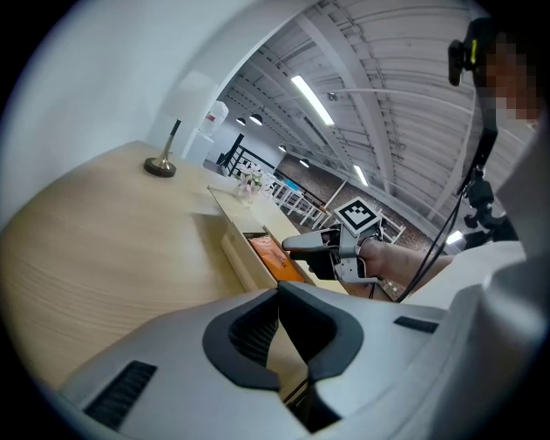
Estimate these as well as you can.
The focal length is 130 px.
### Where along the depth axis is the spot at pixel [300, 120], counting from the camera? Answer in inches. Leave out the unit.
141.2

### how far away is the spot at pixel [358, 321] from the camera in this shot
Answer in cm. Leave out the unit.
4.8

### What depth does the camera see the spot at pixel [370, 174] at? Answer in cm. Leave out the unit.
370.1

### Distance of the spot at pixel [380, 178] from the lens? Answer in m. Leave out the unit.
3.357

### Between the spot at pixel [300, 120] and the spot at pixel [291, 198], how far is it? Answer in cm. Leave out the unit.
257.4

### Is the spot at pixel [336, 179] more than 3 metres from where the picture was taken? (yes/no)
yes

